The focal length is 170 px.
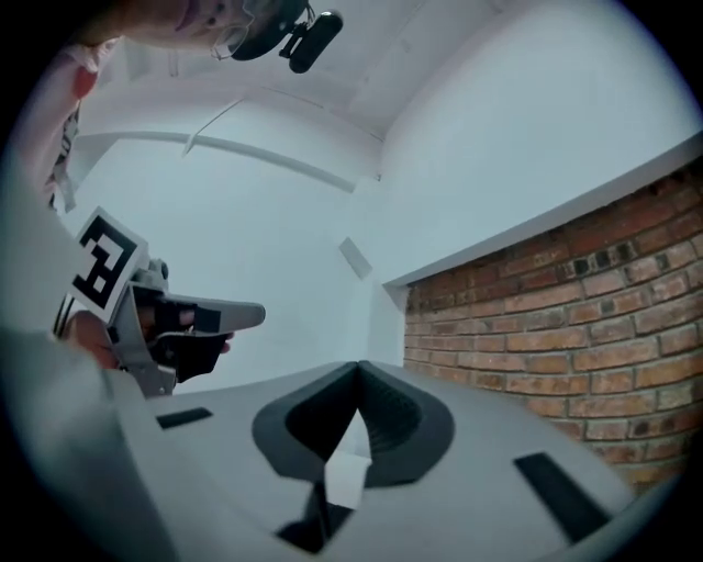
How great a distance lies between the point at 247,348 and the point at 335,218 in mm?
880

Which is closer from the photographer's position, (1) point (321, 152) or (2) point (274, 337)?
(2) point (274, 337)

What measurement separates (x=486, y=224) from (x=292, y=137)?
1415 mm

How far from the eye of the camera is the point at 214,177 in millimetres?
739

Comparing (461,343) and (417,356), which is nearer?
(461,343)

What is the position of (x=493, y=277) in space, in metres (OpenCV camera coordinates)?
(0.476, 0.005, 0.471)

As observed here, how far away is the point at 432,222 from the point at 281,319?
795 mm

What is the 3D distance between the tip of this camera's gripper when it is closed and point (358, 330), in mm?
756

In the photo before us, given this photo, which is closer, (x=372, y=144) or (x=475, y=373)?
(x=475, y=373)

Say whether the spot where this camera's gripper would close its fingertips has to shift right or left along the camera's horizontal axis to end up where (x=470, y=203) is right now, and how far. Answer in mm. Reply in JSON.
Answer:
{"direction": "right", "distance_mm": 390}

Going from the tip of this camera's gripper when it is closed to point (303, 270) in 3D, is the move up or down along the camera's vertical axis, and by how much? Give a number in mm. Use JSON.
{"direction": "up", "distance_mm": 80}

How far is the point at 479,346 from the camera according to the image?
45.2 cm

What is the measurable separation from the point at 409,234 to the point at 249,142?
4.089 ft

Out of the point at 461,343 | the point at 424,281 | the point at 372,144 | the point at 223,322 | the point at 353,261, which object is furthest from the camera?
the point at 372,144

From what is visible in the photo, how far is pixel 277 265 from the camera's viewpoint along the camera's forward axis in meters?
0.797

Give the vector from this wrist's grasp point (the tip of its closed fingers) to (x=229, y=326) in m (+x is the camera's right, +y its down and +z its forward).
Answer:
(-0.121, -0.002, 0.032)

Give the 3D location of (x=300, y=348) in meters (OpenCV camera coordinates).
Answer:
(-0.263, 0.349, 0.729)

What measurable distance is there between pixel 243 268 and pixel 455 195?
0.972 metres

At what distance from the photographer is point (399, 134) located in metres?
1.163

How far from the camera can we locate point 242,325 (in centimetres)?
15.2

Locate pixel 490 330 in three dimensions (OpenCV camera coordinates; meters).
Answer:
(0.439, 0.180, 0.435)

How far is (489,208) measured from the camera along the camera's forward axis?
0.393 m

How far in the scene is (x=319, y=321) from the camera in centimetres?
81.1

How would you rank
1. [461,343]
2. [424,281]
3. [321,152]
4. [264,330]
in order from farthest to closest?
[321,152] → [424,281] → [264,330] → [461,343]

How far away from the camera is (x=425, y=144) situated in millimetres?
773

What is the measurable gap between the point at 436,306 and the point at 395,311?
0.740 ft

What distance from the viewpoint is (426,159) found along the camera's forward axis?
736 mm
